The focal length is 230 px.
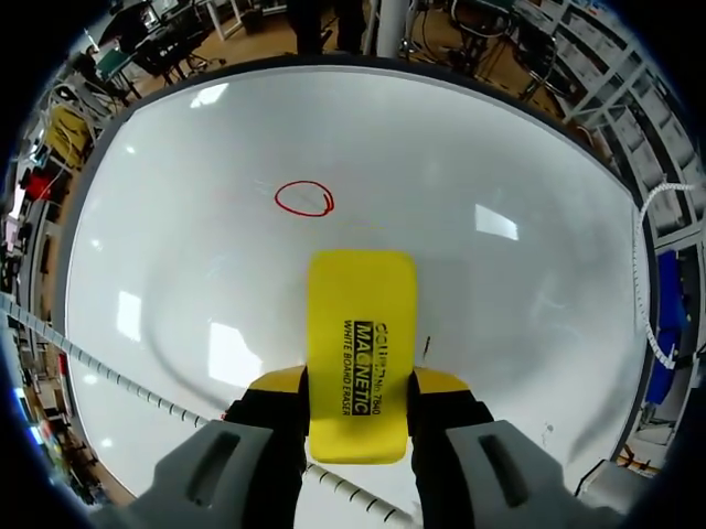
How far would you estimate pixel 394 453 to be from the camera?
0.270 feet

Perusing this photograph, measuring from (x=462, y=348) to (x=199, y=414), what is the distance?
185mm

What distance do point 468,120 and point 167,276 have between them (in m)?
0.27

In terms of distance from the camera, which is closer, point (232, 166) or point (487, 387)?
point (487, 387)

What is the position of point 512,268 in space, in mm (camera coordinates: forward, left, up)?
(134, -104, 1)

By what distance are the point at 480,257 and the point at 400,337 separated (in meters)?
0.08

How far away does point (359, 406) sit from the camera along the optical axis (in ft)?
0.28

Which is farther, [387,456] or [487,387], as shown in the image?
[487,387]

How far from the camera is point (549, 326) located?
0.13 meters

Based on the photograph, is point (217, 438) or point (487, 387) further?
point (487, 387)

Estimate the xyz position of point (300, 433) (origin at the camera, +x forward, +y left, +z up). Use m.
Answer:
(0.064, 0.020, -0.056)

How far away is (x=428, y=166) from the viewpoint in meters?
0.14

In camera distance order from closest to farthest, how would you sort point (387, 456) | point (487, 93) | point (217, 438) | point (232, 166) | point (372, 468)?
point (217, 438) → point (387, 456) → point (372, 468) → point (232, 166) → point (487, 93)

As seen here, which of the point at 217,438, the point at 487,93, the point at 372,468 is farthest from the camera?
the point at 487,93

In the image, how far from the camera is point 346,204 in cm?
13.8

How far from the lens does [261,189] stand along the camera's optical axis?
13.9 cm

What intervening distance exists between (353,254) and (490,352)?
108 millimetres

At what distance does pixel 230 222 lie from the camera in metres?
0.14

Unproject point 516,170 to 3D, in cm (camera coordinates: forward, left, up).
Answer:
(14.8, -13.1, 8.3)

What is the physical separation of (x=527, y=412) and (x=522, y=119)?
27.6 cm

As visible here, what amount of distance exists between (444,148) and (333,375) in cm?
16.4

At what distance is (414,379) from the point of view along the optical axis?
0.09 meters

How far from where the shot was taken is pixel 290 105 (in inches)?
6.06
